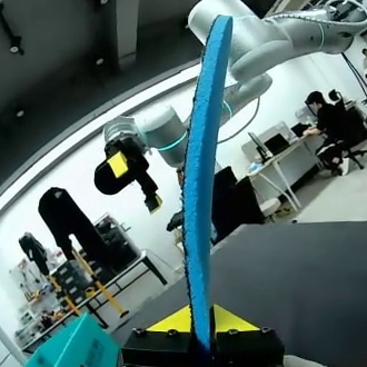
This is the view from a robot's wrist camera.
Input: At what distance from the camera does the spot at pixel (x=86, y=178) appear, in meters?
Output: The spot at pixel (x=86, y=178) sits about 3.153 meters away.
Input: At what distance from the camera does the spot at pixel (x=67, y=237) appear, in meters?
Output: The spot at pixel (x=67, y=237) sits about 1.910 meters away.
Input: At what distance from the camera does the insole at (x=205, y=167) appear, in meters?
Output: The insole at (x=205, y=167) sits about 0.077 meters away.
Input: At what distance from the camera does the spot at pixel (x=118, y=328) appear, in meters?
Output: The spot at pixel (x=118, y=328) sits about 0.758 meters away.
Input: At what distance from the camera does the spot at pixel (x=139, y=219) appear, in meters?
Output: The spot at pixel (x=139, y=219) sits about 3.156 meters away.
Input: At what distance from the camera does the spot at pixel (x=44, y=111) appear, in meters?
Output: The spot at pixel (x=44, y=111) sits about 2.863 meters away.
